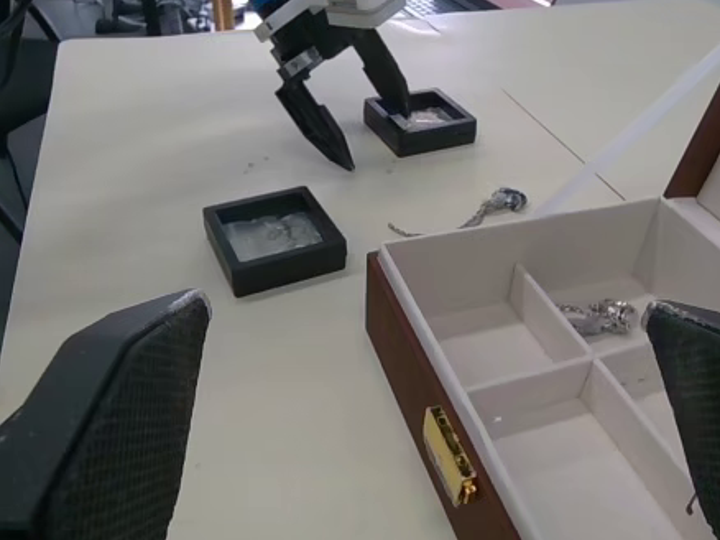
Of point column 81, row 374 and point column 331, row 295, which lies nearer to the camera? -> Point column 81, row 374.
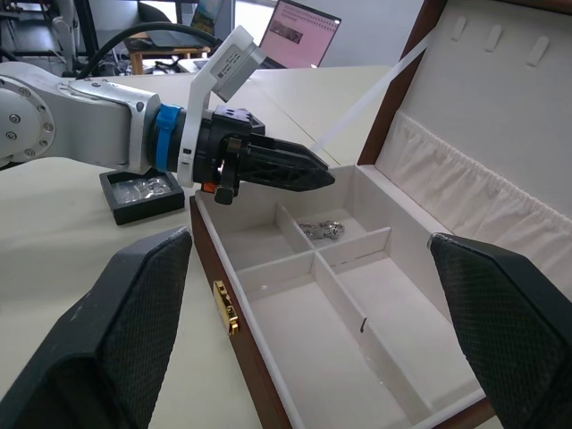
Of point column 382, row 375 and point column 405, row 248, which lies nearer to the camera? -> Point column 382, row 375.
